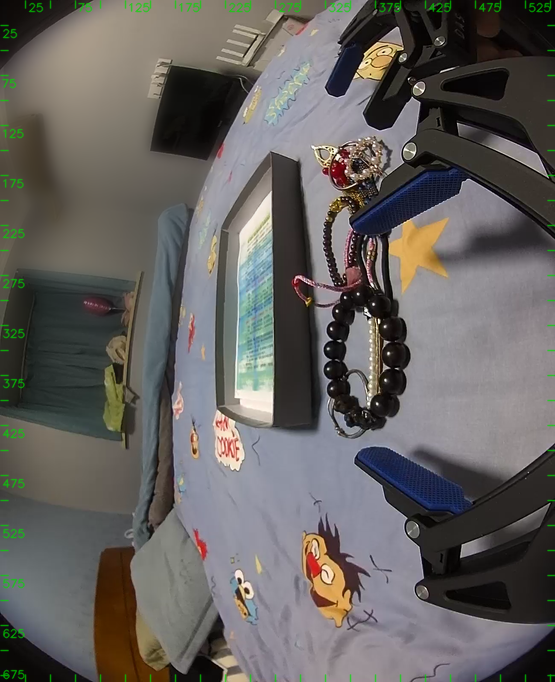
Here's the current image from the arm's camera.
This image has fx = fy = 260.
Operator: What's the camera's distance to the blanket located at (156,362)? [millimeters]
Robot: 1122
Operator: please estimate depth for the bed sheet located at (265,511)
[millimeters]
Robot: 266
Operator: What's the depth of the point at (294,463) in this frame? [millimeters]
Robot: 229
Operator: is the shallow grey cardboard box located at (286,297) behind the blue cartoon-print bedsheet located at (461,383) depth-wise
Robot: yes
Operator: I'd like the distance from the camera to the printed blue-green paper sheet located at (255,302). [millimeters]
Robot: 345
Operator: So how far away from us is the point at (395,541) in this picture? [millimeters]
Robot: 110
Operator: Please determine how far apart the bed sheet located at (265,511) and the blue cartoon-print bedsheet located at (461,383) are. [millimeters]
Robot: 268
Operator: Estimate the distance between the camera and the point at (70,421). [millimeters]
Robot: 1696
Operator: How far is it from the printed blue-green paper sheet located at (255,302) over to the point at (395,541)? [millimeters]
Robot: 307
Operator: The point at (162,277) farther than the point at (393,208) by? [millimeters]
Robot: 1103
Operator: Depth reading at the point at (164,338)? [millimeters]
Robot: 1145
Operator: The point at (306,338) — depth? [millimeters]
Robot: 222
